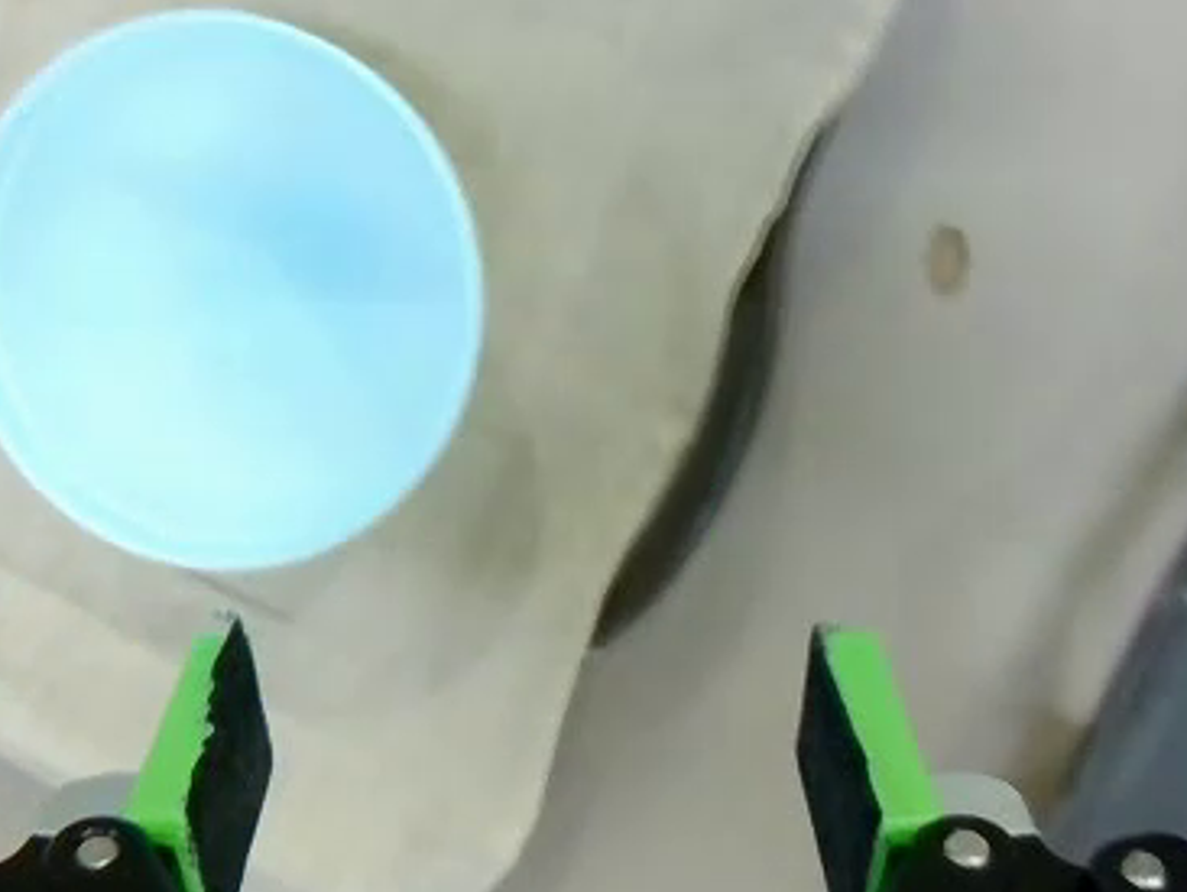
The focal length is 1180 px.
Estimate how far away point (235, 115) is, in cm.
22.2
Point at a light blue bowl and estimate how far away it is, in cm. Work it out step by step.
Location: (218, 283)
Opposite edges: (217, 11), (217, 569)
Apparent span = 569 - 11 = 558 px
Physical span ≈ 11.3 cm
Depth = focal length * physical span / apparent span = 1180 * 11.3 / 558 = 23.9 cm
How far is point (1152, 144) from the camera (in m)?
0.25
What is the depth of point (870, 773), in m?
0.13
